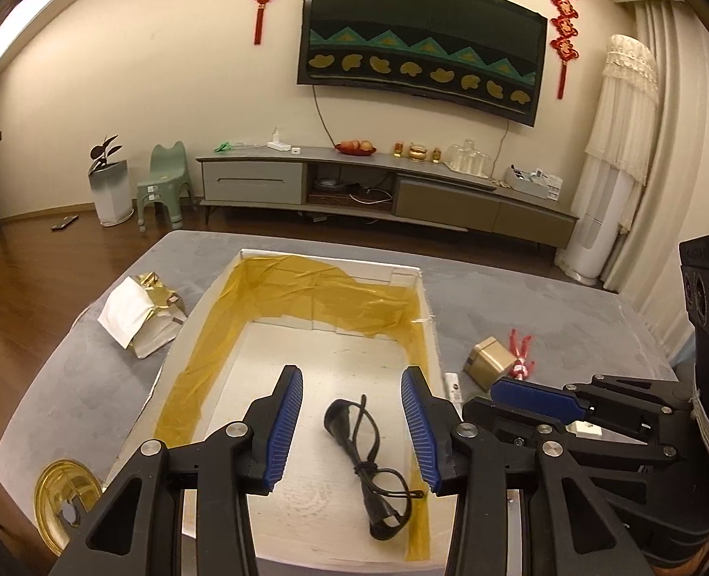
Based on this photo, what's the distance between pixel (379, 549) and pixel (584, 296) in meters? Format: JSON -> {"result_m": 0.717}
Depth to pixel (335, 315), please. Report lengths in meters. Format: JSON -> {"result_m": 0.392}
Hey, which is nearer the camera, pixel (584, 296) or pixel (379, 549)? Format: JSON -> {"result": "pixel (379, 549)"}
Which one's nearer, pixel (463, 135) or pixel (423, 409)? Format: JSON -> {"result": "pixel (423, 409)"}
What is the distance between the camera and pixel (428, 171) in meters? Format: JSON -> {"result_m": 1.434}
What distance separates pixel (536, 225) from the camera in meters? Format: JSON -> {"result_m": 1.484}
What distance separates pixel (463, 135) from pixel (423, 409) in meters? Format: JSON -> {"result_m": 1.890}
